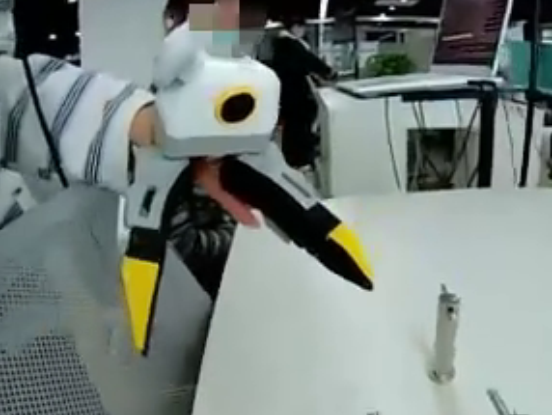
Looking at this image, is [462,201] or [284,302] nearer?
[284,302]

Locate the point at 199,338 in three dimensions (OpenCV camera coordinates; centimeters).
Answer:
(-7.2, 11.4, 35.3)

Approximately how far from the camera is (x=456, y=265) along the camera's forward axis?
382mm

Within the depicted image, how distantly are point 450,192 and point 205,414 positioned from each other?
1.647 feet

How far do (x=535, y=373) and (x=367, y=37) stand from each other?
18.046 ft

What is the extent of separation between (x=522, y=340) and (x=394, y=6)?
561.5 centimetres

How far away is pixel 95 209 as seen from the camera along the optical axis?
0.319 metres

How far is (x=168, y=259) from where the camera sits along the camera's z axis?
373 millimetres

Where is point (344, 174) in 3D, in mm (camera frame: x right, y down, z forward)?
(371, -185, 2244)

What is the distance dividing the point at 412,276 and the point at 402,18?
5488 millimetres

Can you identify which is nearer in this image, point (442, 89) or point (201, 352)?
point (201, 352)

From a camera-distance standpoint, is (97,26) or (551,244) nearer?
(551,244)

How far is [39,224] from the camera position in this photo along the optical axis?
0.867 feet

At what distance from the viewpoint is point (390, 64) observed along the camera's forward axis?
3101 millimetres

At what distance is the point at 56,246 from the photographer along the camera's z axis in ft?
0.890

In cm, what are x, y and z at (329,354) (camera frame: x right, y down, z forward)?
(3.8, 10.7, 28.5)

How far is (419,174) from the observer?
2290mm

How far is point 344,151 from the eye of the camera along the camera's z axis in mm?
2209

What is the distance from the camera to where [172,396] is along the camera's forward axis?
290 millimetres

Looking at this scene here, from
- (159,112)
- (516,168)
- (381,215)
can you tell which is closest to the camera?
(159,112)

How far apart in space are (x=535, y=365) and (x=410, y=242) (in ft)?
0.753

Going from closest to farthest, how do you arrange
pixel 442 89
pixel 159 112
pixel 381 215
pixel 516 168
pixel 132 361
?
pixel 159 112 < pixel 132 361 < pixel 381 215 < pixel 442 89 < pixel 516 168

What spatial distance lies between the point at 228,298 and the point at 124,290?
196 mm
